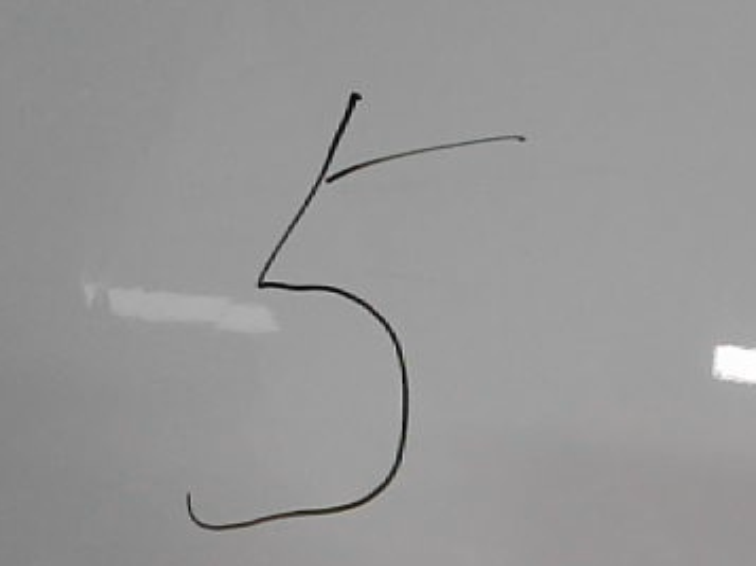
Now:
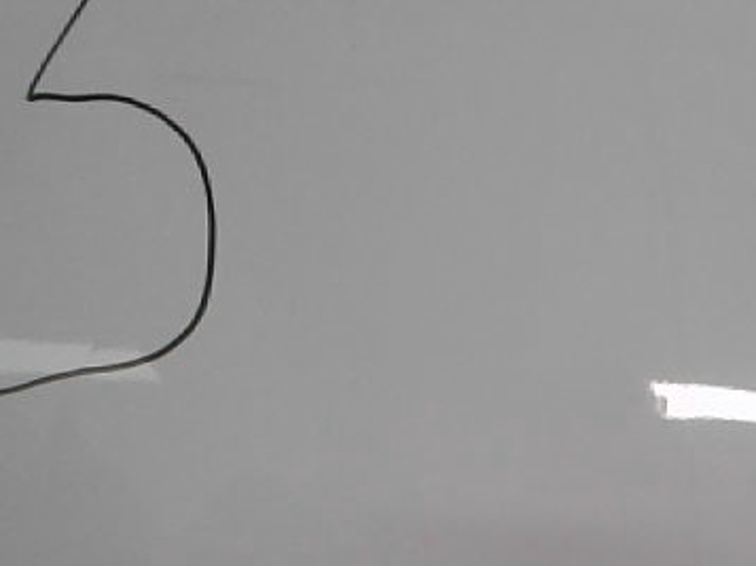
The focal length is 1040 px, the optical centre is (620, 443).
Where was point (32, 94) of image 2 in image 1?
[262, 282]
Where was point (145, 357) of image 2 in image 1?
[351, 503]
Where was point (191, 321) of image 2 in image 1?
[388, 474]
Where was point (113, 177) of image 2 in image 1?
[327, 354]
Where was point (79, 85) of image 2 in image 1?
[300, 277]
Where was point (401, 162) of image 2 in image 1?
[561, 352]
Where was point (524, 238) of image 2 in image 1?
[661, 421]
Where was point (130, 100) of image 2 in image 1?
[341, 291]
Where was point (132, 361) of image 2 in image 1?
[341, 506]
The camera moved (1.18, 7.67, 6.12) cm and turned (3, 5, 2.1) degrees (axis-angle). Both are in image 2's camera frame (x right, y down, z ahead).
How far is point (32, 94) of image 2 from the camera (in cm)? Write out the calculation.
In image 1: (262, 282)
Lens distortion: small
Corrected for the turn = (262, 282) rotated by (-3, -5, -2.1) degrees = (155, 348)
Disparity in y = 348 - 94 = 254 px
Pixels from centre = 348 - 443 = -95 px
Depth = (focal length * move down - pixels from centre * move ahead) / disparity = (1040 * 7.67 - (-95) * 6.12) / 254 = (7976.8 - (-581.4)) / 254 = 8558.2 / 254 = 33.7 cm
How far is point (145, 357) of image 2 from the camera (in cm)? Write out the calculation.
In image 1: (351, 503)
Lens distortion: small
Corrected for the turn = (351, 503) rotated by (-3, -5, -2.1) degrees = (254, 572)
Disparity in y = 572 - 357 = 215 px
Pixels from centre = 572 - 443 = 129 px
Depth = (focal length * move down - pixels from centre * move ahead) / disparity = (1040 * 7.67 - 129 * 6.12) / 215 = (7976.8 - 789.48) / 215 = 7187.32 / 215 = 33.4 cm
